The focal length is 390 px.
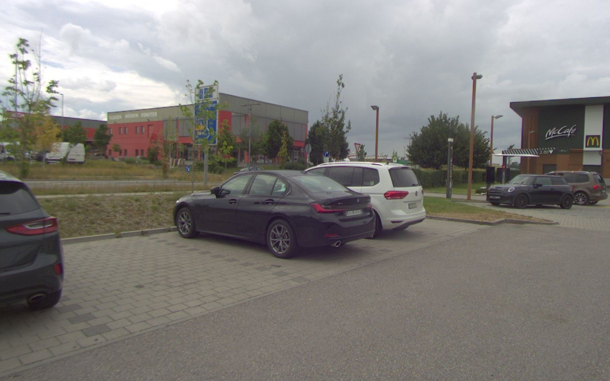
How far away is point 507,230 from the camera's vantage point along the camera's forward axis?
9.47 metres

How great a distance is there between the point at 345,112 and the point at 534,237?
43.8 feet

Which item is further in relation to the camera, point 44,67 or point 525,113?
point 525,113

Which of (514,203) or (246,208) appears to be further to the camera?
(514,203)

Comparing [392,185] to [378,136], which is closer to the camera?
[392,185]

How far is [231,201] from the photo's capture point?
7.54 meters

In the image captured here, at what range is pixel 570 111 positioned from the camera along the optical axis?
41494 mm

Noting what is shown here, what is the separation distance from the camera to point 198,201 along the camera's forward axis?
817 cm

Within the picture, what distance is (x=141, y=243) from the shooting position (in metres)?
7.88

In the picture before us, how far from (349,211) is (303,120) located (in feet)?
241

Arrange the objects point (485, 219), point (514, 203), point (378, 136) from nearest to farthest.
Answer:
point (485, 219), point (514, 203), point (378, 136)

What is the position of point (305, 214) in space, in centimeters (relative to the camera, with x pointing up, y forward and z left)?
(-37, 627, -1)

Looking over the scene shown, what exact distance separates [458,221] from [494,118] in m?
22.7

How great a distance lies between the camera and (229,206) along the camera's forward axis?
742cm

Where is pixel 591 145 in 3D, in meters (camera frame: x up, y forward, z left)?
(4.49, 39.21, -30.08)

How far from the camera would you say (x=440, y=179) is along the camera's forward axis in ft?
110

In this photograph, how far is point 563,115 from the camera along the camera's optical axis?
137 feet

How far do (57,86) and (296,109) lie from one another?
6743 centimetres

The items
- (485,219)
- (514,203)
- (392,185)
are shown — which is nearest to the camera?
(392,185)

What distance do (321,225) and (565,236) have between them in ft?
20.7

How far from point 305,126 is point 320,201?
7433 cm

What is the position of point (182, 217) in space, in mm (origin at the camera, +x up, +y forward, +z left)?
(-554, 8632, 2647)

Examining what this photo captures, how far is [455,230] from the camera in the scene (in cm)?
940
